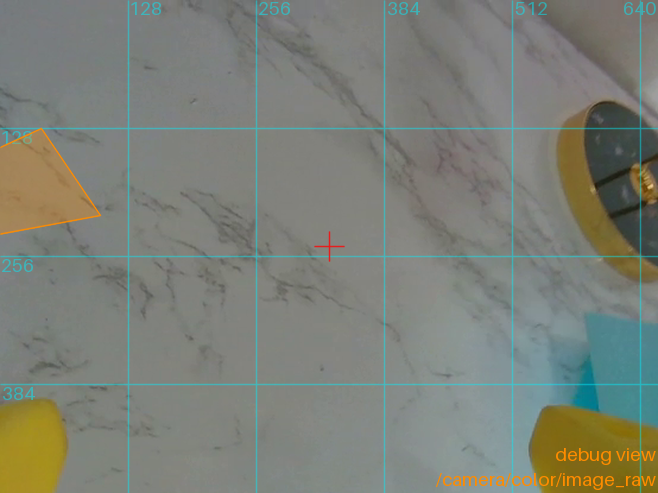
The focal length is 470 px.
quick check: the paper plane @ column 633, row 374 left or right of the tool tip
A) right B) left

A

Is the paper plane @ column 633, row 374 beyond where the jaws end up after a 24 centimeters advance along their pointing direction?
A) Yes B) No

B

